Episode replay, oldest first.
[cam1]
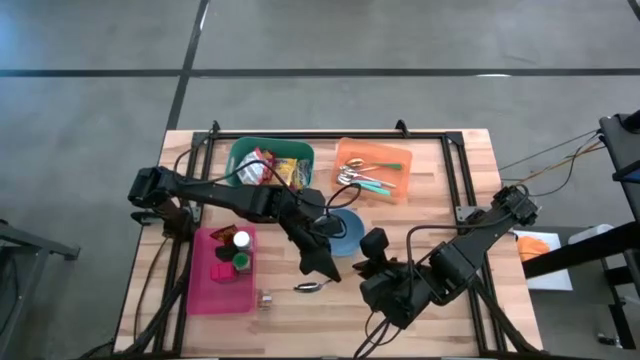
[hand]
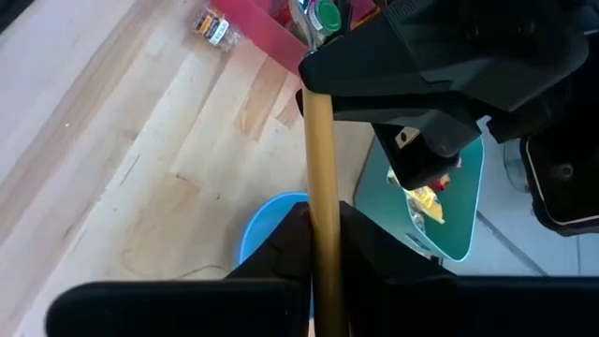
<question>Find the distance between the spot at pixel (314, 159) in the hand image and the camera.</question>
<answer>92 mm</answer>
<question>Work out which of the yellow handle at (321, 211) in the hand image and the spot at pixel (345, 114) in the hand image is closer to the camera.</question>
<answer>The yellow handle at (321, 211) in the hand image</answer>
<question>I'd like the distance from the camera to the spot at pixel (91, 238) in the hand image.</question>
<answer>294 mm</answer>
